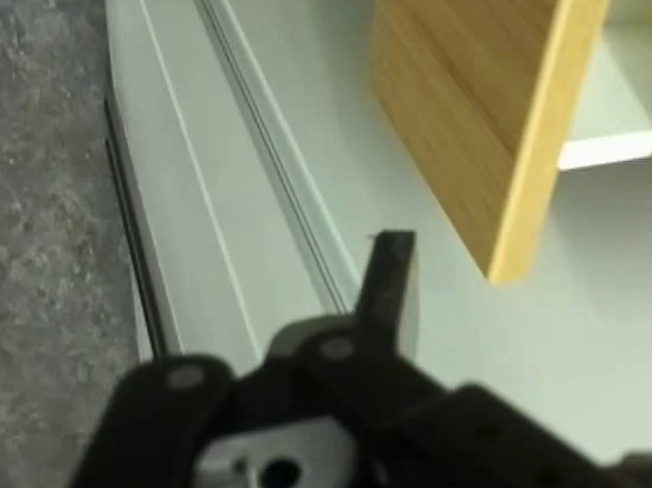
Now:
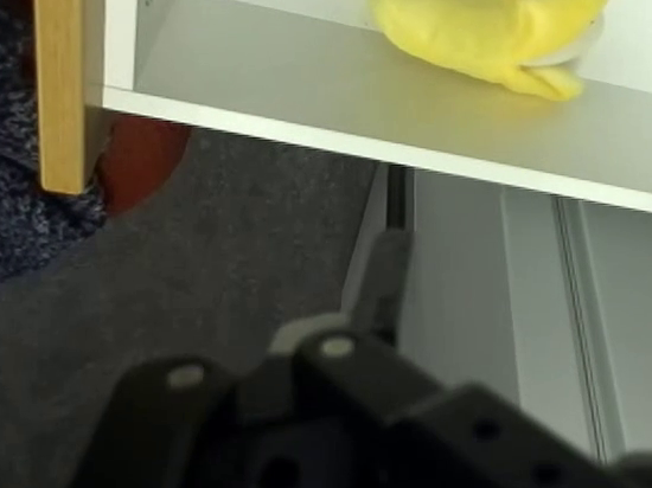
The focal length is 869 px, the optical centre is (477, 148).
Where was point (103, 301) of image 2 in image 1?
out of view
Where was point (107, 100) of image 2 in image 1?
out of view
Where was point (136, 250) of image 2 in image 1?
out of view
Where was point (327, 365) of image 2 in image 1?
on the gripper
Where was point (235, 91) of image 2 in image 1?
out of view
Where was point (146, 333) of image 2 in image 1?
out of view
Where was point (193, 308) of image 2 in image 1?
out of view
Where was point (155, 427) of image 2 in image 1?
on the gripper
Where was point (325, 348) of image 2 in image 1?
on the gripper
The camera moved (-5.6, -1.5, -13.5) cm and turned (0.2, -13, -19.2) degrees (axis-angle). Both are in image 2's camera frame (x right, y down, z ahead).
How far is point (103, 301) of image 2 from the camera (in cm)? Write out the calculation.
Match in image 1: out of view, so can't triangulate
Depth ≈ 173.9 cm
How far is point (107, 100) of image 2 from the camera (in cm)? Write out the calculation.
Match in image 1: out of view, so can't triangulate
Depth ≈ 40.1 cm
